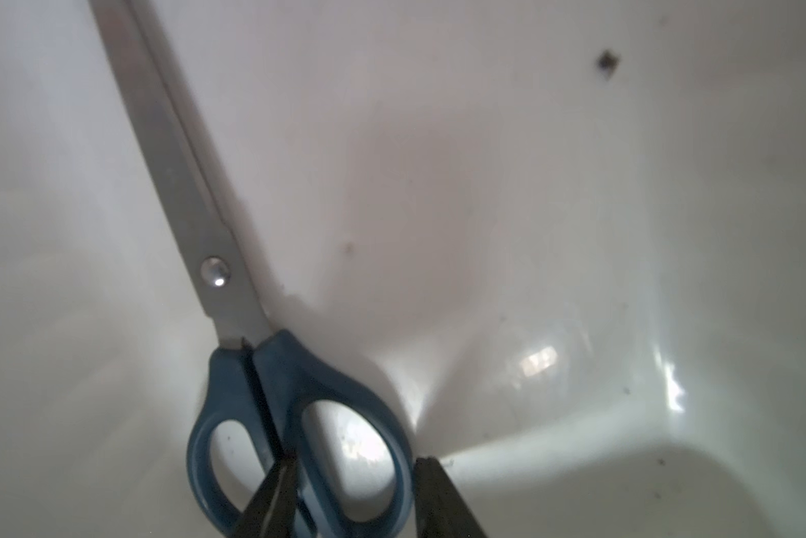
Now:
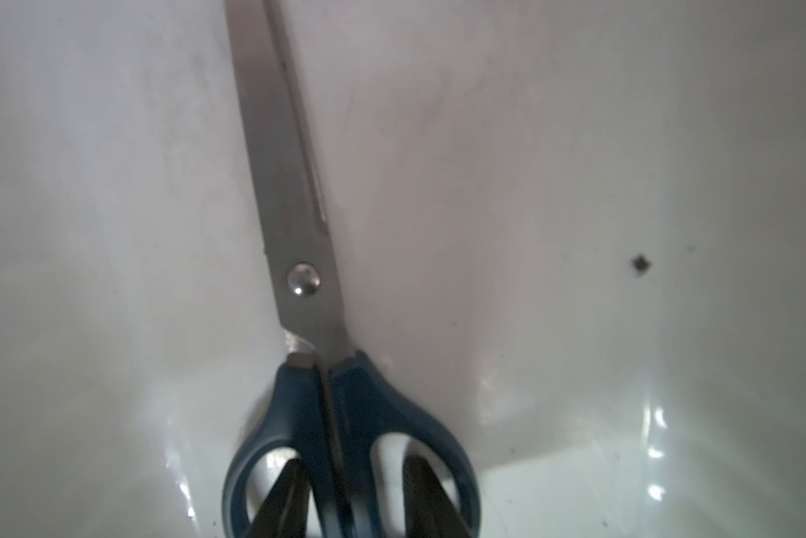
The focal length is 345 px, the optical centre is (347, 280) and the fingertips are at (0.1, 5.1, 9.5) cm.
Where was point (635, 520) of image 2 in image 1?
[661, 384]
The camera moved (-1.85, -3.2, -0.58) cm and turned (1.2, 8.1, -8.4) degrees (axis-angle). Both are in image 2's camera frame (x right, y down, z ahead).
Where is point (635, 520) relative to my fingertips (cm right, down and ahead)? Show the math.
In image 1: (661, 384)
Lens distortion: small, but non-square pixels can throw off triangulation
Estimated depth ≈ 9.9 cm
Right of the camera ≈ 8.3 cm
Down from the camera ≈ 6.5 cm
Offset = (right, down, depth) - fingertips = (8.3, 6.5, 9.9) - (0.1, 5.1, 9.5) = (8.2, 1.4, 0.4) cm
Between the fingers? no
